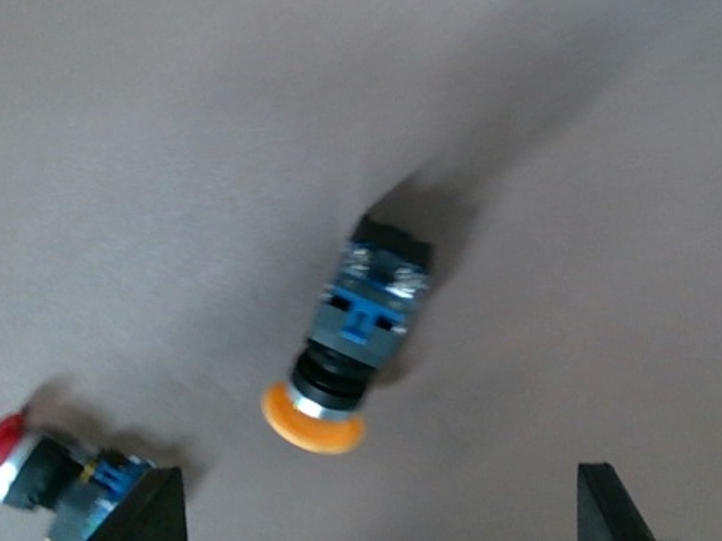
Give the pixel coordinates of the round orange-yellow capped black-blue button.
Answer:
[356, 336]

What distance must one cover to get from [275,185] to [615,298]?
0.434 ft

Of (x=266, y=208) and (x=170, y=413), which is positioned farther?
(x=170, y=413)

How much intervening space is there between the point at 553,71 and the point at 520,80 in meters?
0.011

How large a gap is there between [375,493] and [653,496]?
11.8cm

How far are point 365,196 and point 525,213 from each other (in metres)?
0.058

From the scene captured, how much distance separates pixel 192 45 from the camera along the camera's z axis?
23.3 centimetres

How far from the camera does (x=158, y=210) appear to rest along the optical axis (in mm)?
261

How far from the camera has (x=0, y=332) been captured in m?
0.298

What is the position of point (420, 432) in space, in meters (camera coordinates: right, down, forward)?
(0.025, 0.067, 0.281)

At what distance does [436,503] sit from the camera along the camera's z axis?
0.966ft

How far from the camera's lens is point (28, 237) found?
0.907 feet

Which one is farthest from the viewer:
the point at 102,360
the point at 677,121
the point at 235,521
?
the point at 235,521

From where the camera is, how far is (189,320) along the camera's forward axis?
0.916 ft

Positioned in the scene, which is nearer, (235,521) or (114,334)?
(114,334)

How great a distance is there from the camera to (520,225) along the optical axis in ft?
0.777

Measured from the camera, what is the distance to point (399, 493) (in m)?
0.296

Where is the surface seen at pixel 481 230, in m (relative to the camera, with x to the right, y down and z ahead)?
(0.044, -0.015, 0.241)
